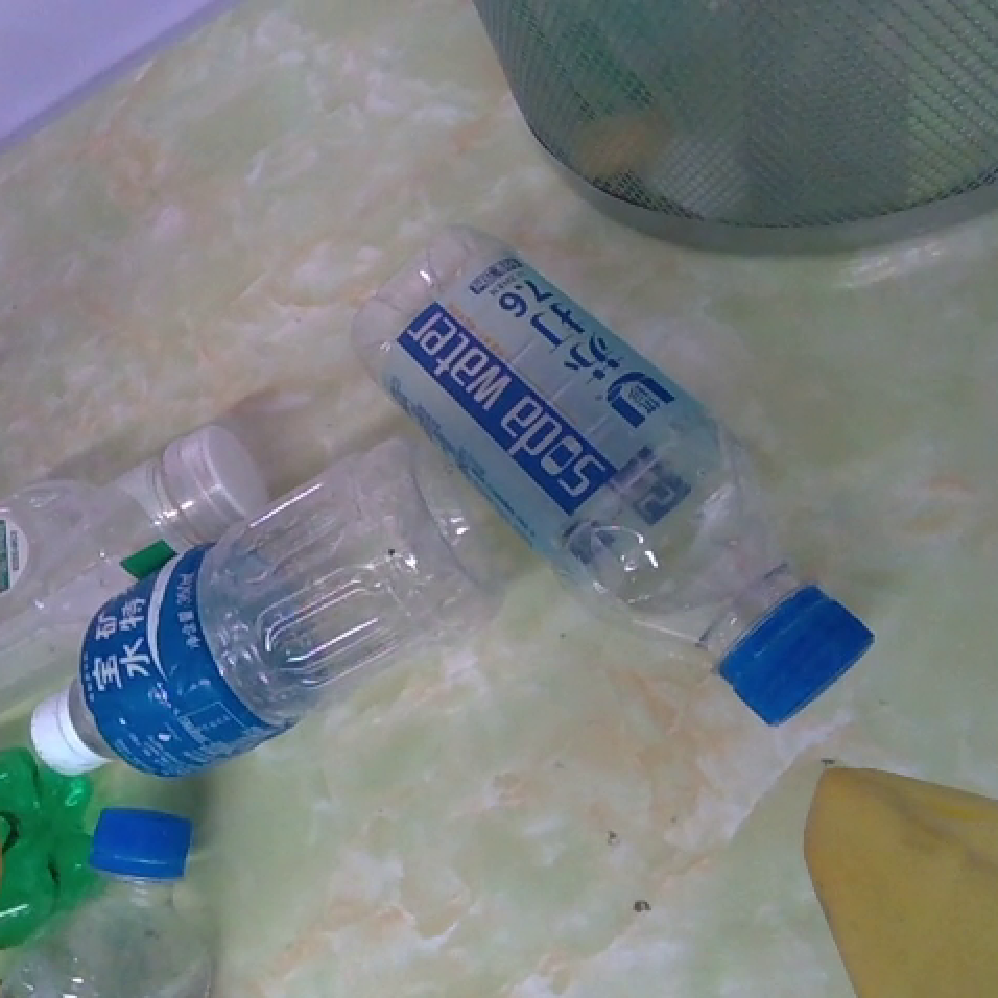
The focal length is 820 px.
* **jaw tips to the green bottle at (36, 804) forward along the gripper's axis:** 12.9 cm
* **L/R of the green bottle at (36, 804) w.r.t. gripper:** Left
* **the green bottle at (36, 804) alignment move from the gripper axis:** Left 11.5 cm; down 12.8 cm
